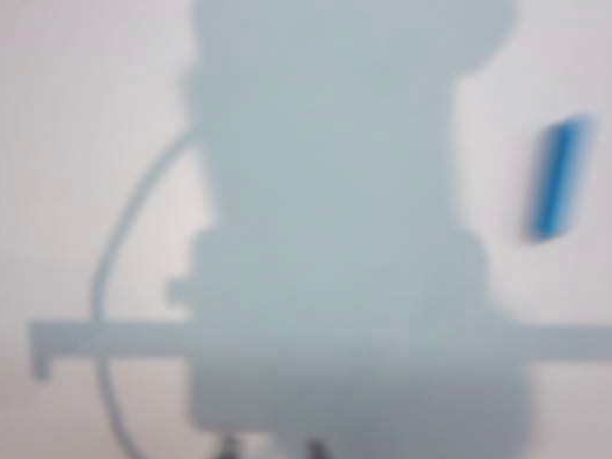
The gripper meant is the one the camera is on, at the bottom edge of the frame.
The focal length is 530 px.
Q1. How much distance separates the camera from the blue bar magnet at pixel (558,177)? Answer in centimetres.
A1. 15.0 cm

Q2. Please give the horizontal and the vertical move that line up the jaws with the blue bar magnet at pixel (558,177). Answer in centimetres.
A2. Right by 7.4 cm, up by 1.9 cm

